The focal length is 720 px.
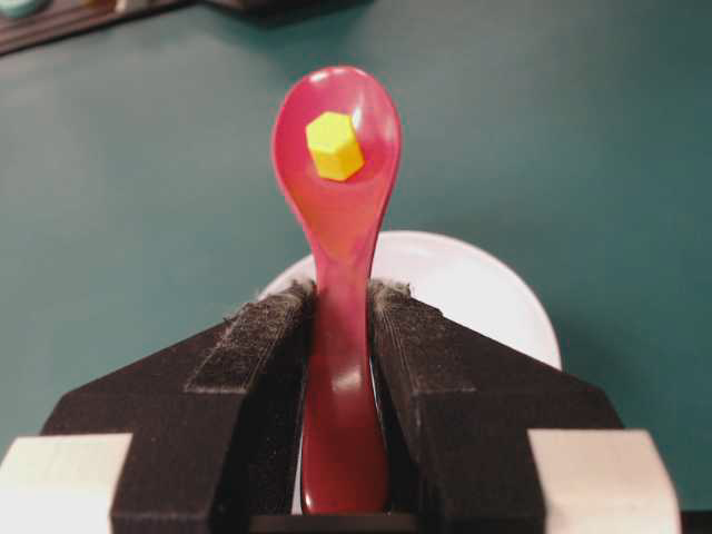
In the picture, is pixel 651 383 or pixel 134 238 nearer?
pixel 651 383

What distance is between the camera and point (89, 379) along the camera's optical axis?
42.5 centimetres

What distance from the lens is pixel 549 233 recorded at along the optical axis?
0.426m

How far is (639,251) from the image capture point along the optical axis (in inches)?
16.04

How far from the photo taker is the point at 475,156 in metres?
0.470

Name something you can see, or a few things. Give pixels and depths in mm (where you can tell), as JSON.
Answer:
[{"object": "block", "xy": [335, 146]}, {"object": "bowl", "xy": [490, 289], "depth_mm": 353}, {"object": "spoon", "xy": [339, 234]}]

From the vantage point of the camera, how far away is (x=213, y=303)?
1.446 ft

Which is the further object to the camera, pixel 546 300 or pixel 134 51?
pixel 134 51

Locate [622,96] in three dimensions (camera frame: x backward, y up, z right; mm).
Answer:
(-476, 119, 179)

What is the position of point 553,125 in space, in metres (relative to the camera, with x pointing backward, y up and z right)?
(-0.473, 0.099, 0.132)

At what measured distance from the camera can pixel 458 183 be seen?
46.0 centimetres

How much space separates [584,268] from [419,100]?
0.177m

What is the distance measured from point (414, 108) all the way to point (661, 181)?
170mm

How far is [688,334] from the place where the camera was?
37.4cm

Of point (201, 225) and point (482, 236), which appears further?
point (201, 225)

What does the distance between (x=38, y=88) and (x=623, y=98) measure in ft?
1.496

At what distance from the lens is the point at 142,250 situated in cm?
47.5

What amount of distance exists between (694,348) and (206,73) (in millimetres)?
402
